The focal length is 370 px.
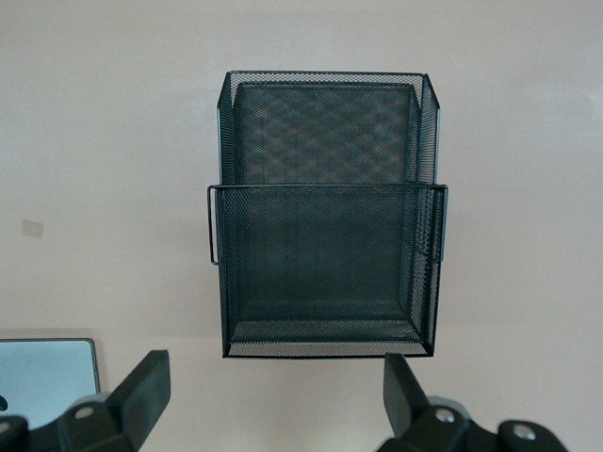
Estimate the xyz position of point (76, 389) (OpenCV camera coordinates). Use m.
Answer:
(-0.367, 0.262, 0.583)

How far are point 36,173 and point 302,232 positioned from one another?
39.7 cm

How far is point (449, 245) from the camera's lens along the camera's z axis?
0.557 meters

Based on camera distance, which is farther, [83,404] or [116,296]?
[116,296]

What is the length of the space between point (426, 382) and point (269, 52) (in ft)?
1.857

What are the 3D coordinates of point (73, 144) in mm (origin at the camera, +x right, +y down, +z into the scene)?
(-330, -119, 519)

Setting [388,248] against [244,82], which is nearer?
[244,82]

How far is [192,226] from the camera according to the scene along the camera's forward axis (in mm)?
544

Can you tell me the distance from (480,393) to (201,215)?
1.771ft

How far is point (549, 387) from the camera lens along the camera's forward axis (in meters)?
0.603

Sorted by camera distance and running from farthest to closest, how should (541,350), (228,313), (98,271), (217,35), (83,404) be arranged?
(541,350), (98,271), (217,35), (228,313), (83,404)

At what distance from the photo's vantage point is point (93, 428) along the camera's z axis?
98 millimetres

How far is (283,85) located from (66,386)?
0.581m

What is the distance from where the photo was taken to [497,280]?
0.568m

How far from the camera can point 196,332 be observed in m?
0.575

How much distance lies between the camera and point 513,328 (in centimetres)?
58.3

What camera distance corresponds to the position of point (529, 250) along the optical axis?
22.05 inches
